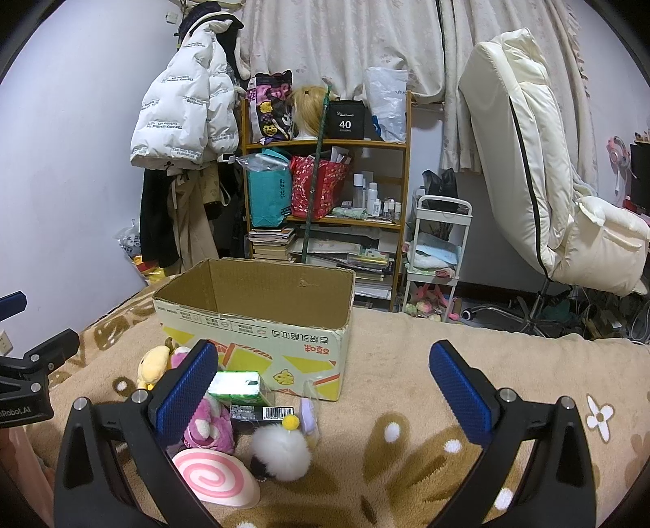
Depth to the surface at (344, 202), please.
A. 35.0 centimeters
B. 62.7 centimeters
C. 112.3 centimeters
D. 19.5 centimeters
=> C. 112.3 centimeters
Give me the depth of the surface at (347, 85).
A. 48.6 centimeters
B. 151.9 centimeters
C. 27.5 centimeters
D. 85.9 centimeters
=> D. 85.9 centimeters
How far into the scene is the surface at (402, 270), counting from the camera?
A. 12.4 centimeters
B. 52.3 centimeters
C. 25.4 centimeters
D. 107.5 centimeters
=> D. 107.5 centimeters
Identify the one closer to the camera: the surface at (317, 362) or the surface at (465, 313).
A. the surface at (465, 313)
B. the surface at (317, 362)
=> B. the surface at (317, 362)
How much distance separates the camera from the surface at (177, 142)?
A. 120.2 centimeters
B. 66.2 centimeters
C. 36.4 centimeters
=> B. 66.2 centimeters
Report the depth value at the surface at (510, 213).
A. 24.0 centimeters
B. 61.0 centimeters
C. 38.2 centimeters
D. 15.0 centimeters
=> B. 61.0 centimeters
